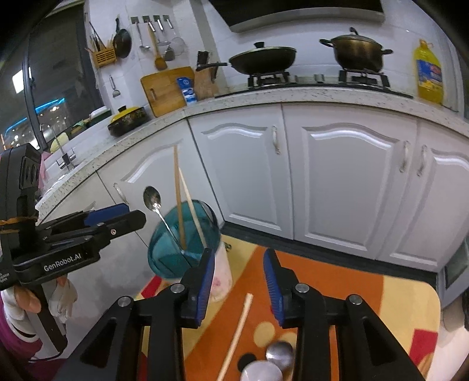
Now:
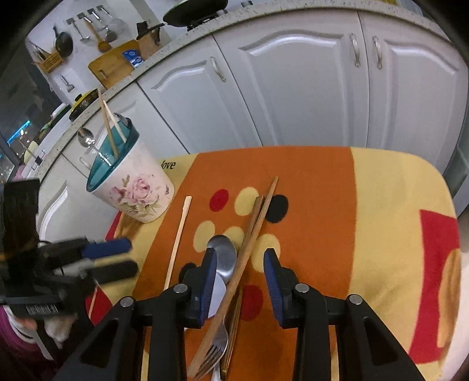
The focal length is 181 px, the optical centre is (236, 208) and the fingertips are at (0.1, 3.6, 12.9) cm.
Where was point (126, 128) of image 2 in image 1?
[200, 210]
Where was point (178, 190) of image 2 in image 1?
[237, 282]
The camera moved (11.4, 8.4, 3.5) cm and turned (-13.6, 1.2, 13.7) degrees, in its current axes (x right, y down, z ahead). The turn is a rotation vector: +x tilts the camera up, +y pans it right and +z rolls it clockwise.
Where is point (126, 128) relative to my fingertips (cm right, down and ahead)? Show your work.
Match in image 1: (200, 210)
Lens distortion: too large to triangulate
Depth ≈ 23.2 cm
Right of the camera ≈ -17.7 cm
Down from the camera ≈ -12.9 cm
From the fingertips = (right, down, depth) - fingertips = (-17.7, -12.9, 23.2) - (0.1, 3.6, 12.9) = (-17.8, -16.5, 10.3) cm
Between the fingers? no
